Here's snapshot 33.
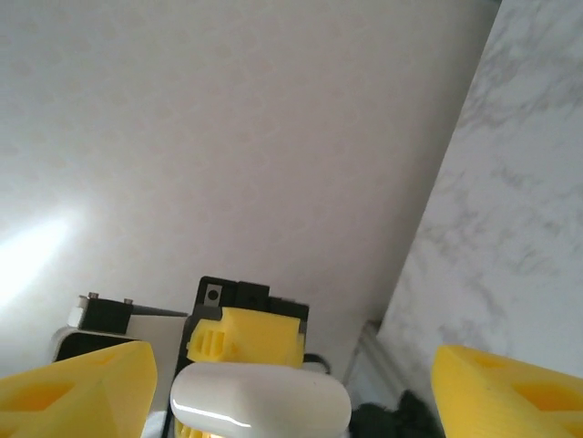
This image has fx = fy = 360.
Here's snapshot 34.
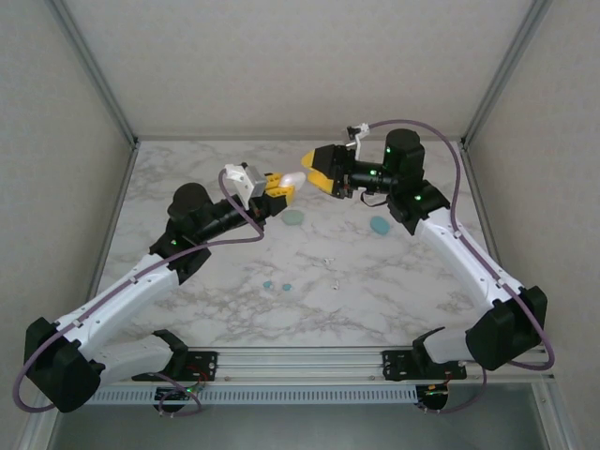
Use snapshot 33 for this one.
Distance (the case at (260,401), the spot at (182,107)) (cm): 62
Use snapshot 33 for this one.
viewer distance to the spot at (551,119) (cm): 48
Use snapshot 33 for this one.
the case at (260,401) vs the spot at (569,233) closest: case at (260,401)
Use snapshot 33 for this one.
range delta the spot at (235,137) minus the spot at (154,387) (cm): 57
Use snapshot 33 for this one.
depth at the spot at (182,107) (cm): 64
